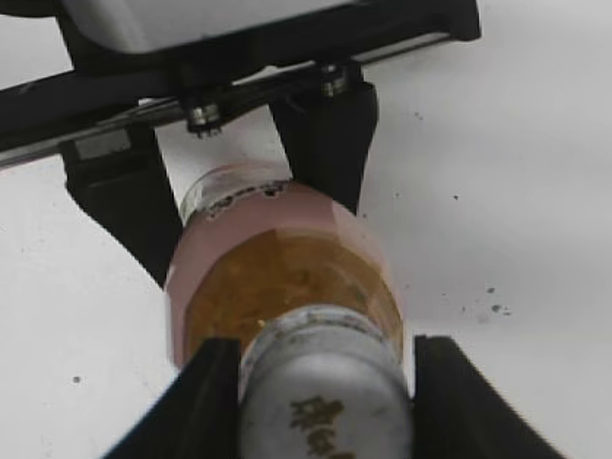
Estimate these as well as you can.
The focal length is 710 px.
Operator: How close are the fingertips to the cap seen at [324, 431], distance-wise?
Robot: 10 mm
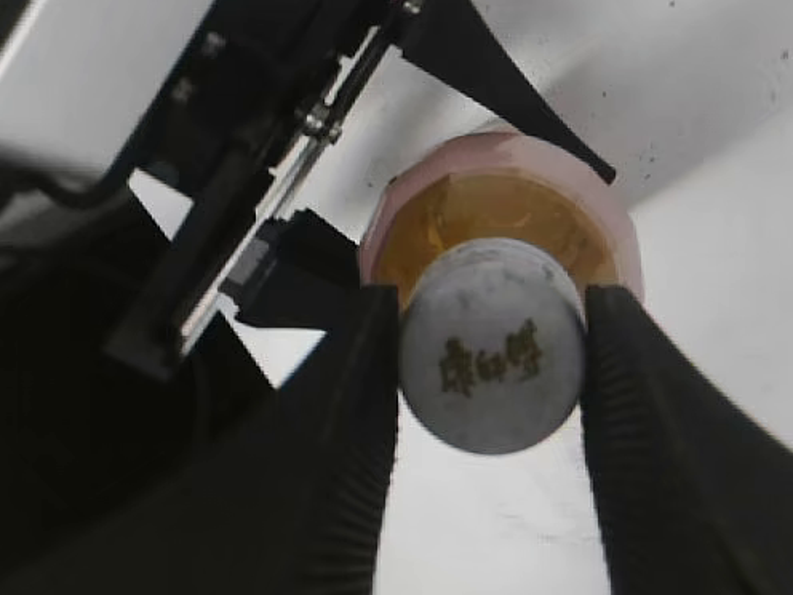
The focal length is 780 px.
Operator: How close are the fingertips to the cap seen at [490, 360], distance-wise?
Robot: 12 mm
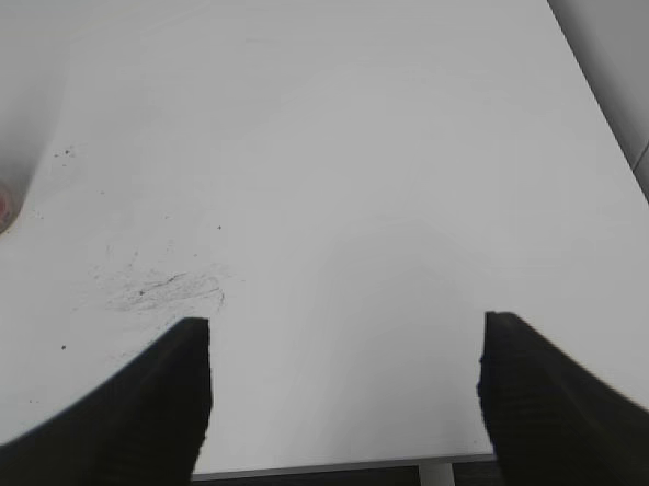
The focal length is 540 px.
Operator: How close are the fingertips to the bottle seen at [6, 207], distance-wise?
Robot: 427 mm
